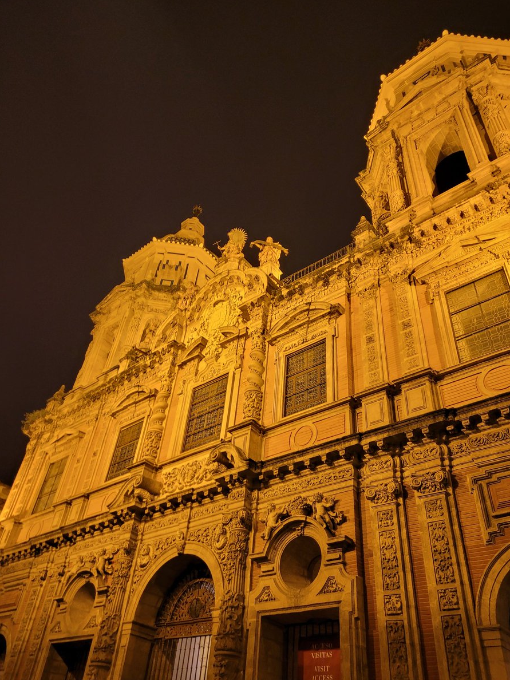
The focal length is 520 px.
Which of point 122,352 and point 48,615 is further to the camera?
point 122,352

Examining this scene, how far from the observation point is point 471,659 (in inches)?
300

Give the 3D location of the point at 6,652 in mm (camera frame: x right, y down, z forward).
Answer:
(-8127, 10210, 16824)

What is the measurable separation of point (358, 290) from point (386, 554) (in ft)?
23.9

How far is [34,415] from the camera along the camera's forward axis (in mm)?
25184

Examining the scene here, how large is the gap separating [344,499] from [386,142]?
13626 mm

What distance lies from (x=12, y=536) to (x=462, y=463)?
18.0 m

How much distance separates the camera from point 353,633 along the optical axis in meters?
8.96

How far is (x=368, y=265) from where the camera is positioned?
14.8 meters

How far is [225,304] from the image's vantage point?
18.9 meters

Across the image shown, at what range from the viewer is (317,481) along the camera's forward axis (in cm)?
1148

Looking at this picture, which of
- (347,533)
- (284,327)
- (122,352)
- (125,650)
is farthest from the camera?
(122,352)

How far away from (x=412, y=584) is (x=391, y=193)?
12.2 m

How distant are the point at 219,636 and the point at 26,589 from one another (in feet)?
33.3

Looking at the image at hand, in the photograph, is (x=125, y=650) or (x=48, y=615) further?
(x=48, y=615)

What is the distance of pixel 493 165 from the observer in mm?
13992

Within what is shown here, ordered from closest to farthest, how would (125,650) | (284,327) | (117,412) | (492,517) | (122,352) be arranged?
1. (492,517)
2. (125,650)
3. (284,327)
4. (117,412)
5. (122,352)

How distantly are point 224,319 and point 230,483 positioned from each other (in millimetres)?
7088

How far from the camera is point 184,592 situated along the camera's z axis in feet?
45.4

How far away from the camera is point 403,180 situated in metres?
17.2

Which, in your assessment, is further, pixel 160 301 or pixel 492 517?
pixel 160 301

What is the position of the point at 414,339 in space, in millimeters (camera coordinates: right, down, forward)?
(3729, -5, 12053)

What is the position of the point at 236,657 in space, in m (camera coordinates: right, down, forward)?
(-0.38, 6.37, 10.32)
